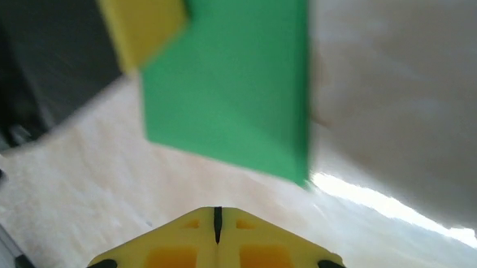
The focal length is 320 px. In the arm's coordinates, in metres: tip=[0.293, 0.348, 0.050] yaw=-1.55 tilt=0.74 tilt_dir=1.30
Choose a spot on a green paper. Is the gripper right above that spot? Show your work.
Green paper: at (227, 88)
Going straight down, the gripper lands at: (288, 175)
Gap right in the image ≈ -0.029 m
Gap up in the image ≈ 0.031 m
Image right, in the arm's axes = (cos(yaw), sin(yaw)) = (cos(-1.55), sin(-1.55)) = (0.021, -1.000)
Image up, in the arm's axes = (-sin(yaw), cos(yaw)) = (1.000, 0.021)
Move = gap right × image right + gap up × image up = -0.029 × (0.021, -1.000) + 0.031 × (1.000, 0.021) = (0.030, 0.030) m
Goal = tip + move = (0.293, 0.348) + (0.030, 0.030) = (0.323, 0.378) m
Distance to move = √(0.030² + 0.030²) = 0.042 m
Lined up (within 0.02 m)? 0.042 ≥ 0.02, so no
